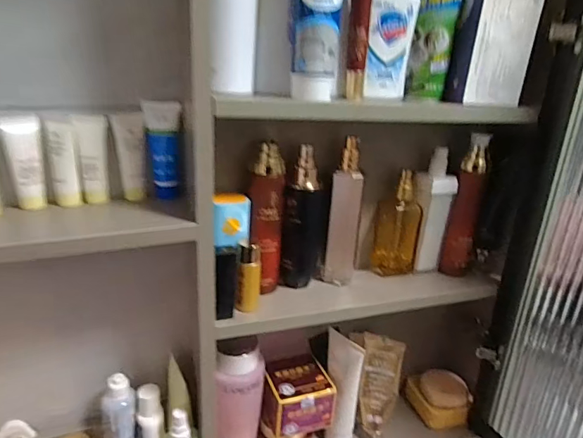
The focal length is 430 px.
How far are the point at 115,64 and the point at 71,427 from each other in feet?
1.417

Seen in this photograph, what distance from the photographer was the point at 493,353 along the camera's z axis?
1.912 ft

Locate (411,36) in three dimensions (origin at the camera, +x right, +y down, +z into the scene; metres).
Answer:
(0.122, -0.186, 0.433)

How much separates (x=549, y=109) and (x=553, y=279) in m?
0.304

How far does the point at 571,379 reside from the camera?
0.716 m

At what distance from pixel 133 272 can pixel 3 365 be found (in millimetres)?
179

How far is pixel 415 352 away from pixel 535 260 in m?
0.242

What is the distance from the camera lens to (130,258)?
0.484 metres

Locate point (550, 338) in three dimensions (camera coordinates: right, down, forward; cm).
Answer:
(41.0, 18.8, 70.1)

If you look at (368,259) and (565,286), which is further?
(565,286)

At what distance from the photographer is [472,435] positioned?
641 mm

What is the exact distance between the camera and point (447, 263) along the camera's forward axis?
570 millimetres

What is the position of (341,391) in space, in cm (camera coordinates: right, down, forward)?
(6.3, 22.0, 56.3)

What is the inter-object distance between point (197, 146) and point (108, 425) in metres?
0.348

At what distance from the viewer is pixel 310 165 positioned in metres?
0.471

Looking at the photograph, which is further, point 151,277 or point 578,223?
point 578,223

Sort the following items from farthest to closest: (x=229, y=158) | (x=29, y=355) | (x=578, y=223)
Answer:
(x=578, y=223)
(x=29, y=355)
(x=229, y=158)

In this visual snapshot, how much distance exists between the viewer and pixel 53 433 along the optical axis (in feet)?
1.715

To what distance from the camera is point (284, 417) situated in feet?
1.745

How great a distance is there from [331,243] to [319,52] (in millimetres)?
227

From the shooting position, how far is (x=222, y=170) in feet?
1.462

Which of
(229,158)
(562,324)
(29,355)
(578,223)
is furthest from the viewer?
(562,324)
